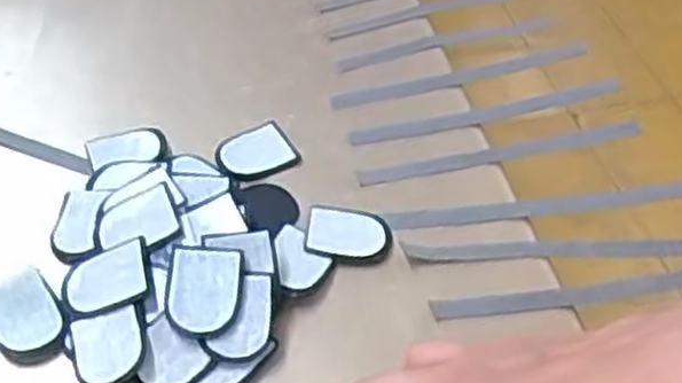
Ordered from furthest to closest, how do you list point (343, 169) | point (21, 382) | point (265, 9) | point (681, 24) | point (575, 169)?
point (681, 24)
point (575, 169)
point (265, 9)
point (343, 169)
point (21, 382)

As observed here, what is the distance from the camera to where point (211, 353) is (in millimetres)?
302

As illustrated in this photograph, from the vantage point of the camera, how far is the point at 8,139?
375mm

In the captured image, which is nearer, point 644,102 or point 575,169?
point 575,169

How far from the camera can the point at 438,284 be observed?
339 millimetres

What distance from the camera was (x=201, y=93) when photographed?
1.325ft

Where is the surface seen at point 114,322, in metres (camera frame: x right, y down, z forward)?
(-0.080, 0.046, 0.305)

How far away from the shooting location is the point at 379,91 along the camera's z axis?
0.41 metres

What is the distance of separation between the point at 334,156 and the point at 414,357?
0.12m

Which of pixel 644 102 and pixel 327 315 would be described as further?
pixel 644 102

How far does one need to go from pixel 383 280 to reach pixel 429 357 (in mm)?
55

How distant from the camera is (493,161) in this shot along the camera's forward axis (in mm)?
386

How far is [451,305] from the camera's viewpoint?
0.33 m

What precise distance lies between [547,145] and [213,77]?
0.516 feet

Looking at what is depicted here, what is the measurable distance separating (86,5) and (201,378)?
239 millimetres

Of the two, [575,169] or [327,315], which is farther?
[575,169]

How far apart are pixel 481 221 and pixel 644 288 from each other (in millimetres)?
66

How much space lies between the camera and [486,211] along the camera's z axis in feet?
1.20

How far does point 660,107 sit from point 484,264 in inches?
48.16

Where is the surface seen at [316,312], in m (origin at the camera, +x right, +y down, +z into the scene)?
(-0.009, 0.045, 0.326)

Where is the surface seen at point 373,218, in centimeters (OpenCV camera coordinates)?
(1.3, 1.1, 35.7)

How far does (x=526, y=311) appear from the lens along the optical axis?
0.33m

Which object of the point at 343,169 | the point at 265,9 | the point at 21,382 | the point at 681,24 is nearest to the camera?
the point at 21,382
